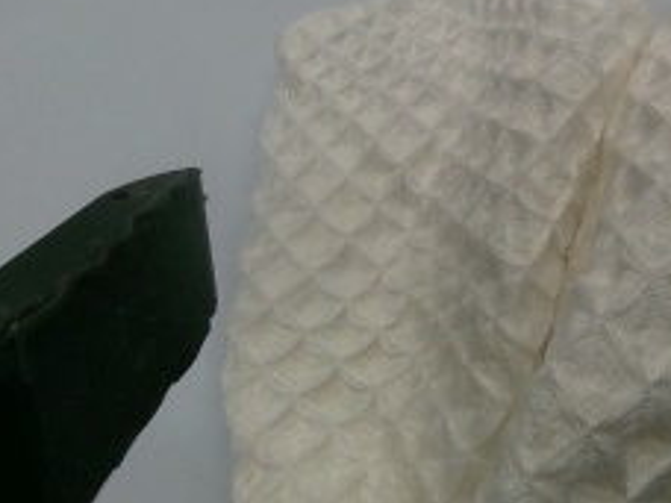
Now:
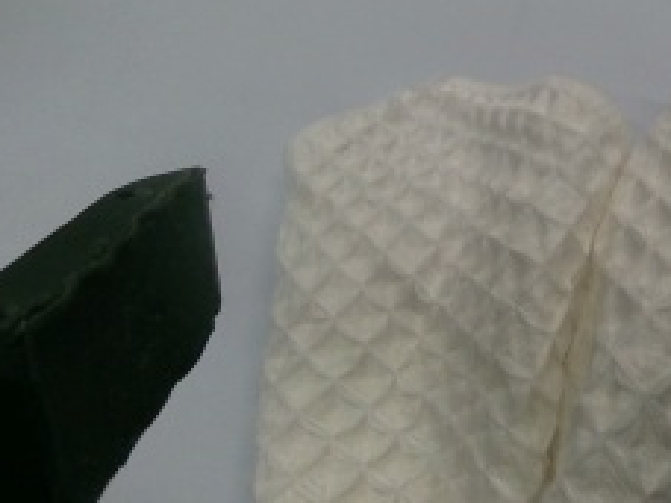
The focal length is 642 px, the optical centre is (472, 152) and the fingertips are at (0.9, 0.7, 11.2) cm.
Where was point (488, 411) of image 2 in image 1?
[477, 304]
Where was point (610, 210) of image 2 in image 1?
[626, 92]
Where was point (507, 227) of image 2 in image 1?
[509, 108]
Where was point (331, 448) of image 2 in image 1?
[305, 341]
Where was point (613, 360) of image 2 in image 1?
[619, 237]
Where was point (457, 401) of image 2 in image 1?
[445, 297]
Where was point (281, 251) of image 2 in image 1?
[265, 138]
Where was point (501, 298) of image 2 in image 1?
[497, 181]
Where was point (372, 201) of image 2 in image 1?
[365, 88]
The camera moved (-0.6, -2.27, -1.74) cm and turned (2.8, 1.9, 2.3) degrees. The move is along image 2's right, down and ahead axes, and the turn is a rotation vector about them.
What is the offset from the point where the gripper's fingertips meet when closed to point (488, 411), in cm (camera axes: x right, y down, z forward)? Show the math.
Same point in image 1: (477, 304)
Lens distortion: small
With the camera's turn undone = (477, 304) rotated by (-2.8, -1.9, -2.3) degrees = (462, 338)
Disparity in y = 338 - 411 = -73 px
Pixels from centre = 338 - 152 = 186 px
Depth = (focal length * move down - pixels from centre * move ahead) / disparity = (642 * (-2.27) - 186 * (-1.74)) / (-73) = (-1457.34 - (-323.64)) / (-73) = -1133.7 / (-73) = 15.5 cm
Right of the camera = (x - centre x) * depth / focal length = (488 - 472) * 15.5 / 642 = 0.4 cm
Down from the camera = (y - centre y) * depth / focal length = (411 - 152) * 15.5 / 642 = 6.3 cm
From the fingertips = (right, down, depth) - fingertips = (0.4, 6.3, 15.5) - (0.9, 0.7, 11.2) = (-0.5, 5.6, 4.3) cm
Would closing now pinch that exact spot? no
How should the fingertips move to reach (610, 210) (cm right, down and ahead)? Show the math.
Same point in image 1: (626, 92)
Lens distortion: small
With the camera's turn undone = (626, 92) rotated by (-2.8, -1.9, -2.3) degrees = (601, 118)
Disparity in y = 118 - 210 = -92 px
Pixels from centre = 118 - 152 = -34 px
Depth = (focal length * move down - pixels from centre * move ahead) / disparity = (642 * (-2.27) - (-34) * (-1.74)) / (-92) = (-1457.34 - 59.16) / (-92) = -1516.5 / (-92) = 16.5 cm
Right of the camera = (x - centre x) * depth / focal length = (610 - 472) * 16.5 / 642 = 3.5 cm
Down from the camera = (y - centre y) * depth / focal length = (210 - 152) * 16.5 / 642 = 1.5 cm
From the fingertips = (right, down, depth) - fingertips = (3.5, 1.5, 16.5) - (0.9, 0.7, 11.2) = (2.6, 0.8, 5.3) cm
Would closing now pinch that exact spot? no
